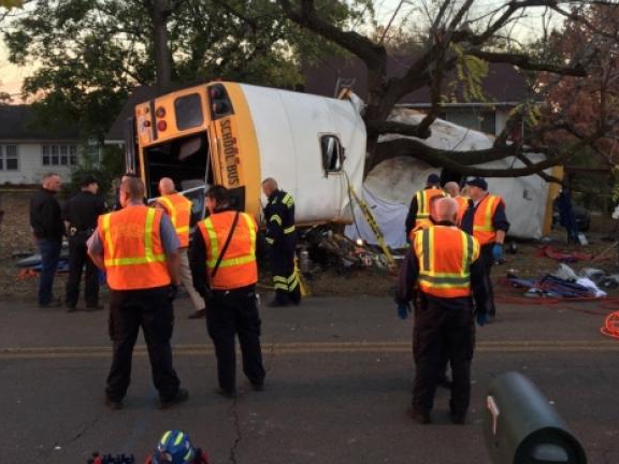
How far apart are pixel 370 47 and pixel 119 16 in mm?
13556

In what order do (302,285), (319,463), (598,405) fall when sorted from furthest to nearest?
(302,285) → (598,405) → (319,463)

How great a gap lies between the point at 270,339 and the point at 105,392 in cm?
230

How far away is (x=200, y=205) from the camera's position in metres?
10.3

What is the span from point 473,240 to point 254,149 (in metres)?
5.23

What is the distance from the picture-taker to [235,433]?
4.74 meters

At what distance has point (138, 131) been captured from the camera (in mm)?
10620

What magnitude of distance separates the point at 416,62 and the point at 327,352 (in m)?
8.56

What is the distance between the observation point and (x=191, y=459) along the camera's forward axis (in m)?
3.06

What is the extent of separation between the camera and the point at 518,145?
14382 millimetres

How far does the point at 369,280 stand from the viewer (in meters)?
10.8

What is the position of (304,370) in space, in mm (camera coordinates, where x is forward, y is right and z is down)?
(6207, -44, 1238)

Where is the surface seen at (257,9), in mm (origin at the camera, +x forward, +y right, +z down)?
(21027, -1586, -6781)

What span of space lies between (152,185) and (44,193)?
225 cm

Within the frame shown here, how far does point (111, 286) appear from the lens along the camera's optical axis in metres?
5.07

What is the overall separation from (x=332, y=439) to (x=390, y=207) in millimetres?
9938

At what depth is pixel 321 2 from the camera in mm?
20648

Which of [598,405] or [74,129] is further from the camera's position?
[74,129]

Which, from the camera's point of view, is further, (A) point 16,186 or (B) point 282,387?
(A) point 16,186

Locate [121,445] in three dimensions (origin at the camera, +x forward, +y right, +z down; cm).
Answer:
(454, -123, 140)

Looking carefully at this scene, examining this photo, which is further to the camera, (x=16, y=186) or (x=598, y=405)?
(x=16, y=186)

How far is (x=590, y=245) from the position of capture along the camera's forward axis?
16.5 metres

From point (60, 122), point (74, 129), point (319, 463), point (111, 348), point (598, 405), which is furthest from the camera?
point (74, 129)
